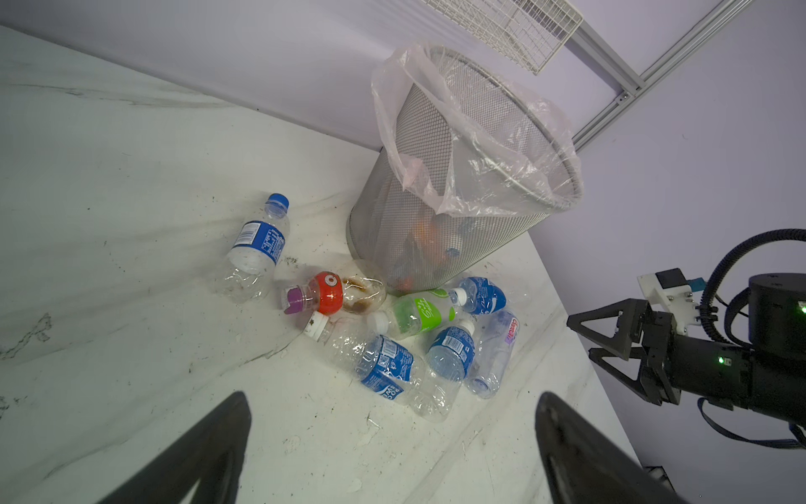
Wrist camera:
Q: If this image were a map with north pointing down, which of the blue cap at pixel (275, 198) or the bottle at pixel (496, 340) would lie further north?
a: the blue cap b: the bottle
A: b: the bottle
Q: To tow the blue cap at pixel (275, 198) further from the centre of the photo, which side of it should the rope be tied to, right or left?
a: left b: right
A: a: left
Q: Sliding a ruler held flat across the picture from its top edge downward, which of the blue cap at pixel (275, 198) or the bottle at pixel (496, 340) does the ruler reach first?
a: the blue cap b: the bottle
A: a: the blue cap
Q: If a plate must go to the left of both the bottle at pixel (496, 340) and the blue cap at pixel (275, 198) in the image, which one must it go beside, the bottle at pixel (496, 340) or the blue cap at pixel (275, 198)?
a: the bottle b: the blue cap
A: b: the blue cap
